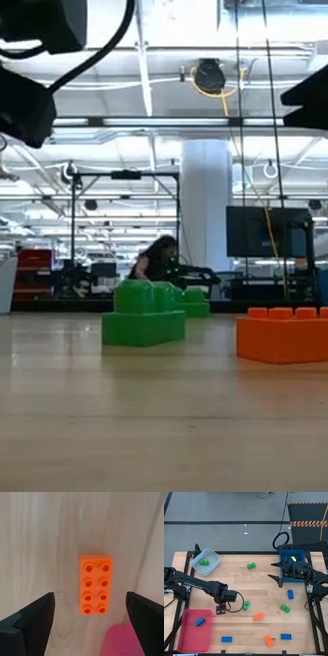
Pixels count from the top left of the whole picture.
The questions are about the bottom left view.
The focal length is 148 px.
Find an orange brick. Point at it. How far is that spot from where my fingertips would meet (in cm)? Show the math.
Where the fingertips would meet: pixel (90, 601), depth ≈ 11.0 cm
Orange brick: pixel (95, 584), depth ≈ 14.8 cm
Forward = object depth − fingertip depth = 14.8 − 11.0 = 3.8 cm
Right of the fingertips ≈ 0.9 cm
Down from the fingertips ≈ -1.0 cm
Distance = √(forward² + right² + down²) = √(3.8² + 0.9² + (-1.0)²) = 4.0 cm
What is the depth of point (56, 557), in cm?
15.5
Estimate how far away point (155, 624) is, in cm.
7.2
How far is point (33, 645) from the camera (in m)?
0.070
